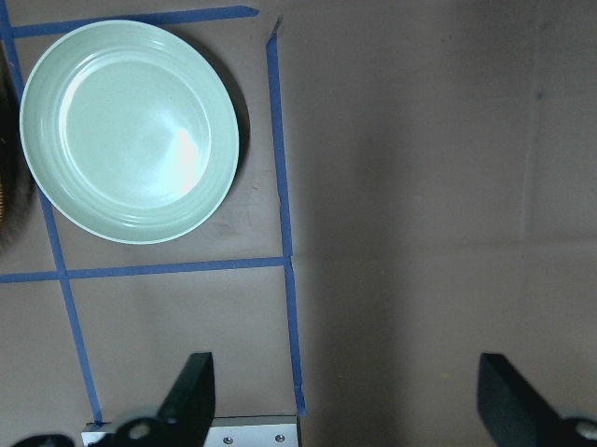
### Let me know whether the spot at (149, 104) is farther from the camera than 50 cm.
No.

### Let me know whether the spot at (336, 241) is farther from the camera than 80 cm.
No.

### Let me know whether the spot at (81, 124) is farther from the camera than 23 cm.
Yes.

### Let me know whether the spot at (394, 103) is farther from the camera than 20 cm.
Yes.

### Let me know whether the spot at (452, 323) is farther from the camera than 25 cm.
Yes.

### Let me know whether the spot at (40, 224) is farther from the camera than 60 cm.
No.

